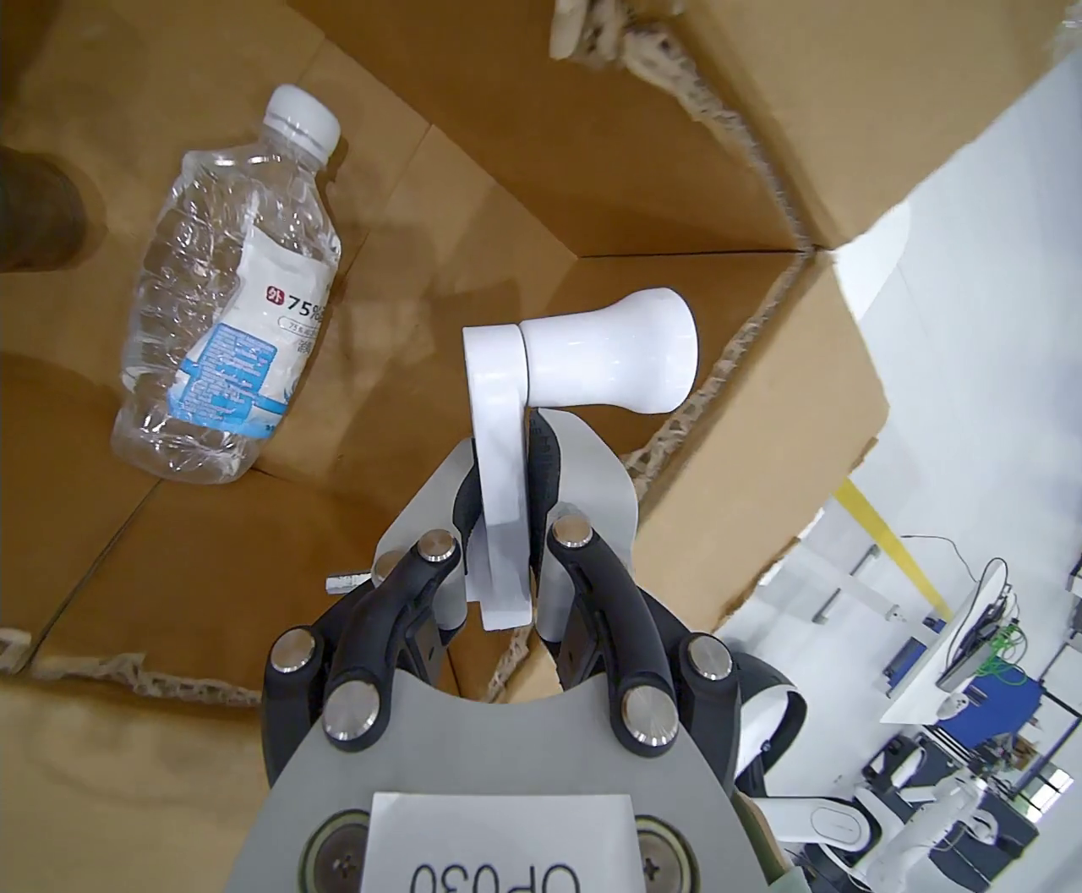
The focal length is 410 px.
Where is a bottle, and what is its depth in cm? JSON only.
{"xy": [226, 296], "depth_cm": 17.7}
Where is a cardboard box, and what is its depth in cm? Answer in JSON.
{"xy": [635, 128], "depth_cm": 12.6}
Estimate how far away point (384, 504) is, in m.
0.28
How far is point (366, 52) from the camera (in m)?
0.17
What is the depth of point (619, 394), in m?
0.11
